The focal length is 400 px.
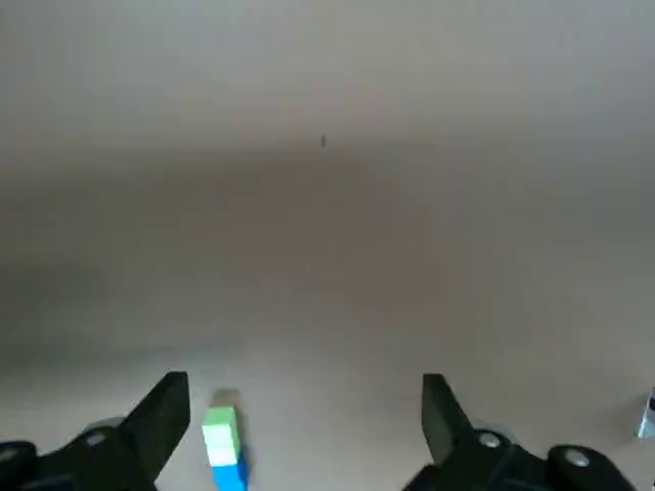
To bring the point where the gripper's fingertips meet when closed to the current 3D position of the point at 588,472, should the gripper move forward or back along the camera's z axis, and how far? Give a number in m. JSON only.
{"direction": "back", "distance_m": 0.072}

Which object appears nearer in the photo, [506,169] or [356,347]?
[506,169]

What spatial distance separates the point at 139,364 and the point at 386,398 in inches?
7.41

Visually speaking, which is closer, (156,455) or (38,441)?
(156,455)

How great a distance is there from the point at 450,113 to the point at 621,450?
0.33m

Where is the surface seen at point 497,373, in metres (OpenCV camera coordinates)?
(0.133, 0.097, 0.311)

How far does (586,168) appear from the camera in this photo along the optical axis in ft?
0.84

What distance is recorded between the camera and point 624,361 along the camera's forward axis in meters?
0.32

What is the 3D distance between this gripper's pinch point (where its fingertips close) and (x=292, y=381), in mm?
154

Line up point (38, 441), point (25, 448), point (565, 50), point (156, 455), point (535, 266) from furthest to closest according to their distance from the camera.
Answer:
point (38, 441) > point (535, 266) > point (565, 50) > point (156, 455) > point (25, 448)

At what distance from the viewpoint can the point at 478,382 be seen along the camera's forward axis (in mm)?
312

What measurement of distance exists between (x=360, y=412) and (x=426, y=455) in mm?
74

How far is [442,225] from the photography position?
10.41 inches

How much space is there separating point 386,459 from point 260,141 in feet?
0.90

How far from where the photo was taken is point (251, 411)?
0.31 metres

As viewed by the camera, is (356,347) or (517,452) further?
(356,347)

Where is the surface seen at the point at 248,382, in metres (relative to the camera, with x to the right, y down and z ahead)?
(-0.061, 0.099, 0.299)

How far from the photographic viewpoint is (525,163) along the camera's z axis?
0.825 ft

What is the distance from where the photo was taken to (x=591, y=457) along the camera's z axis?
87 millimetres

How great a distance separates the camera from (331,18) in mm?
211

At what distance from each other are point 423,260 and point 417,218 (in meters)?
0.03

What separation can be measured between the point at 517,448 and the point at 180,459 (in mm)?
302

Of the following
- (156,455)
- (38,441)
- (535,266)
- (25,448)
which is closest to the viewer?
(25,448)

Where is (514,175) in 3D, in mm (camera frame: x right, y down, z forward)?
(119, -49, 254)

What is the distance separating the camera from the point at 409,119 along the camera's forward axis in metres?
0.24

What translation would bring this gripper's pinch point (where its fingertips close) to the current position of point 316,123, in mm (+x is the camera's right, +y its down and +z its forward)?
(1, -126, 78)

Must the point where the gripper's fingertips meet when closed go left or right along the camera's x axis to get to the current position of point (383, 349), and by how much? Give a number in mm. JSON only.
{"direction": "right", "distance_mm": 48}
